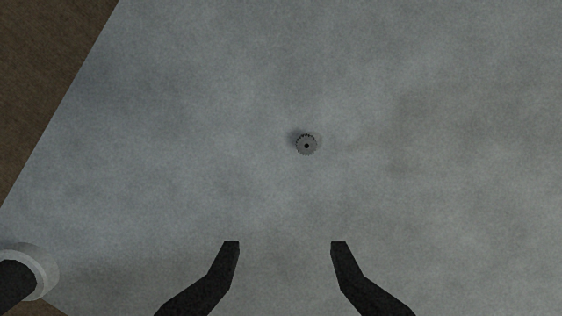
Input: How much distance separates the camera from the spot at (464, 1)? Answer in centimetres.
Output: 23.4 cm.
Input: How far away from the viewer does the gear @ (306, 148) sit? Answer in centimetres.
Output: 26.5 cm.
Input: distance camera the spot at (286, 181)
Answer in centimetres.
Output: 29.2 cm.
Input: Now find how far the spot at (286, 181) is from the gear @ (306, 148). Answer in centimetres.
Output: 5.4 cm.
